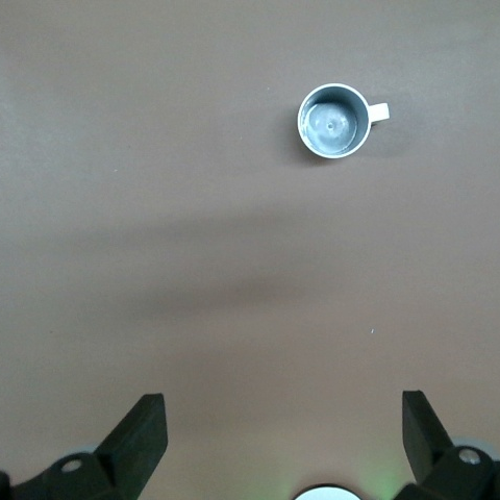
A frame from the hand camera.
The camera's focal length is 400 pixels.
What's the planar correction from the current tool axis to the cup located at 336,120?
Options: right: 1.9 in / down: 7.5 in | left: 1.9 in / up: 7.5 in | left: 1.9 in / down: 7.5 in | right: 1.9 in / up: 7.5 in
right: 1.9 in / up: 7.5 in
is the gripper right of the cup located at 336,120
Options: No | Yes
No
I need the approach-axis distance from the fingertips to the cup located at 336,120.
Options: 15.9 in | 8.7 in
15.9 in
